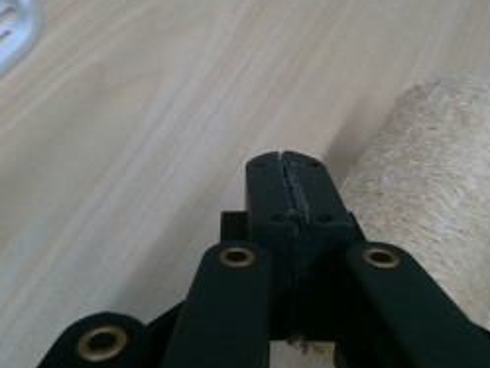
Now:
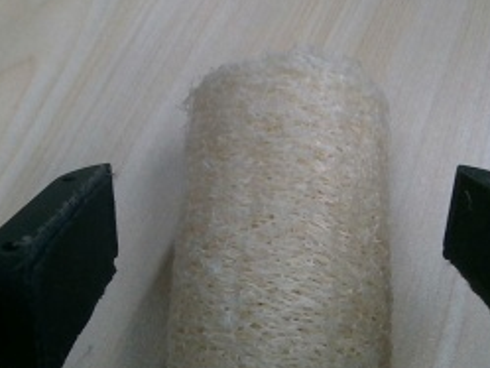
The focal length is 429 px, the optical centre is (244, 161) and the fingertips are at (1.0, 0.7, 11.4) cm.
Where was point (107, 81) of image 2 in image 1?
[224, 97]
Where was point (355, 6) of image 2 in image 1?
[424, 66]
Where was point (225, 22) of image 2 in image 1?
[321, 65]
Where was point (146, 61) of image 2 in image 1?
[257, 86]
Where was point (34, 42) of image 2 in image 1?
[161, 60]
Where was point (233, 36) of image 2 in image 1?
[328, 76]
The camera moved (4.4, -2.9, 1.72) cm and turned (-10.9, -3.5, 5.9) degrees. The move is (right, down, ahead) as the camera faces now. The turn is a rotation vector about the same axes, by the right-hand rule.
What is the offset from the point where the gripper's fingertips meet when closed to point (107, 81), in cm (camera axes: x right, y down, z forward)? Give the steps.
Same point in image 1: (224, 97)
Lens distortion: small
With the camera's turn undone = (224, 97) rotated by (10.9, 3.5, -5.9) degrees = (239, 12)
Disparity in x = 239 − 107 = 132 px
Pixels from centre = 239 − 244 = -5 px
Depth = (focal length × move right − pixels from centre × move ahead) ÷ disparity = (429 × 4.4 − (-5) × 1.72) ÷ 132 = (1887.6 − (-8.6)) ÷ 132 = 1896.2 ÷ 132 = 14.4 cm
Right of the camera = (x − centre x) × depth ÷ focal length = (107 − 244) × 14.4 ÷ 429 = -4.6 cm
Down from the camera = (y − centre y) × depth ÷ focal length = (81 − 161) × 14.4 ÷ 429 = -2.7 cm
Offset = (right, down, depth) − fingertips = (-4.6, -2.7, 14.4) − (1.0, 0.7, 11.4) = (-5.6, -3.4, 3.0) cm
If I closed now, would that point be between the fingertips? no
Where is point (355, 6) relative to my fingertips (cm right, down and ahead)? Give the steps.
Same point in image 1: (424, 66)
Lens distortion: small
With the camera's turn undone = (424, 66) rotated by (10.9, 3.5, -5.9) degrees = (453, -51)
Disparity in x = 453 − 355 = 98 px
Pixels from centre = 453 − 244 = 209 px
Depth = (focal length × move right − pixels from centre × move ahead) ÷ disparity = (429 × 4.4 − 209 × 1.72) ÷ 98 = (1887.6 − 359.48) ÷ 98 = 1528.12 ÷ 98 = 15.6 cm
Right of the camera = (x − centre x) × depth ÷ focal length = (355 − 244) × 15.6 ÷ 429 = 4.0 cm
Down from the camera = (y − centre y) × depth ÷ focal length = (6 − 161) × 15.6 ÷ 429 = -5.6 cm
Offset = (right, down, depth) − fingertips = (4.0, -5.6, 15.6) − (1.0, 0.7, 11.4) = (3.0, -6.3, 4.2) cm
If I closed now, would that point be between the fingertips? no
